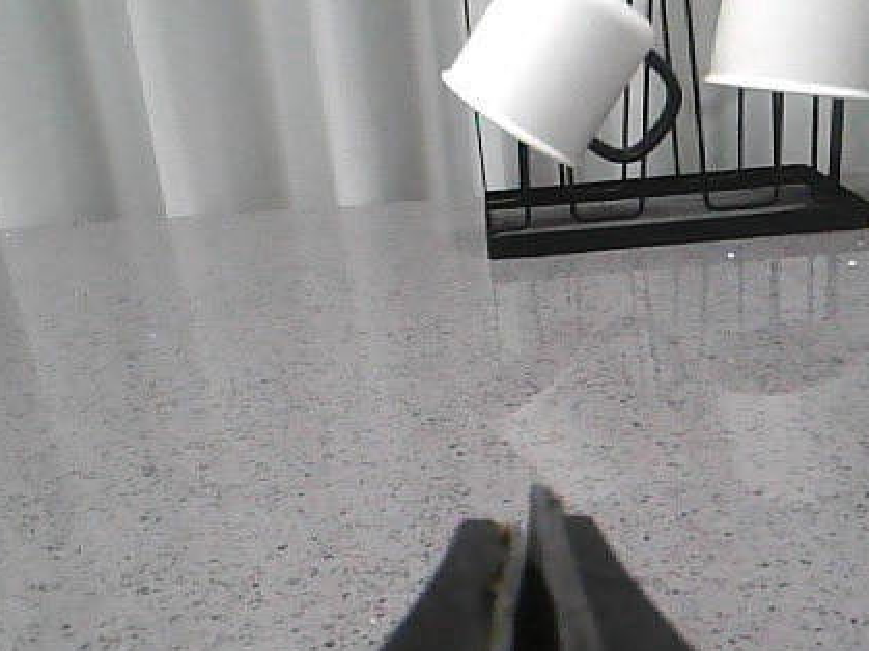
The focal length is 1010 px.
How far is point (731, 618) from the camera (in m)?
0.266
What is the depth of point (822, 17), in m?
0.531
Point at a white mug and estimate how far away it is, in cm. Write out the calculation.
Location: (554, 48)
Endpoints: (527, 142), (621, 1)
Apparent size = √((621 - 527)² + (142 - 1)²) = 169 px
Actual size ≈ 8.6 cm
Depth = focal length · actual size / apparent size = 1010 · 8.6 / 169 = 51.4 cm
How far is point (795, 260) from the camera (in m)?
0.561
